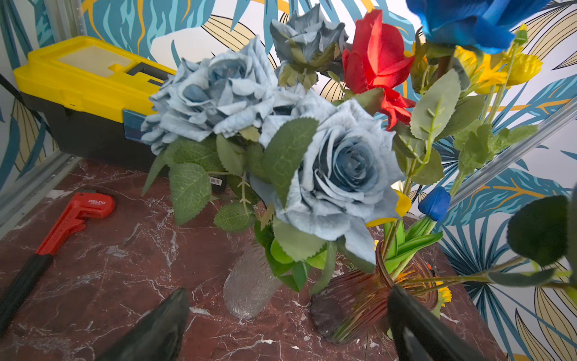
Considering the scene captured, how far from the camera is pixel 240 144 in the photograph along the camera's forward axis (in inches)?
5.65

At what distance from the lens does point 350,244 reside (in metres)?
0.114

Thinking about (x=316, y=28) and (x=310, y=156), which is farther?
(x=316, y=28)

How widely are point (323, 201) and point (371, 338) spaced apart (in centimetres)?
47.1

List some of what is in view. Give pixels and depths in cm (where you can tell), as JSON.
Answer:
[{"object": "red wrench", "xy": [74, 215], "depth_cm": 33.5}, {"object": "clear vase", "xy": [250, 287]}, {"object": "red rose", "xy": [377, 53], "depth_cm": 15.0}]

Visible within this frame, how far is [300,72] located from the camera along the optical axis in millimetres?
239

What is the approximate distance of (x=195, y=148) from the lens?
0.143 metres

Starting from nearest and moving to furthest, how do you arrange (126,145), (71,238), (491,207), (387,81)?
(387,81), (71,238), (126,145), (491,207)

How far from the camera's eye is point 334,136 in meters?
0.108

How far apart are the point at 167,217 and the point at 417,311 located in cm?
45.2

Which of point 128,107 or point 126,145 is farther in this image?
point 126,145

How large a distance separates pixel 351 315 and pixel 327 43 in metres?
0.373

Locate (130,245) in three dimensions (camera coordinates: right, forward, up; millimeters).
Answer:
(-278, 356, -109)

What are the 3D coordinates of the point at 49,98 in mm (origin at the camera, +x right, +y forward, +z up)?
(-381, 321, 122)

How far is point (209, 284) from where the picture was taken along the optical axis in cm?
36.9

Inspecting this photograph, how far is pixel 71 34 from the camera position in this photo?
1.271 ft

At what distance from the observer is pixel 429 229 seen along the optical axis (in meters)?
0.295

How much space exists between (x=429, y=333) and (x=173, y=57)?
1.901 feet
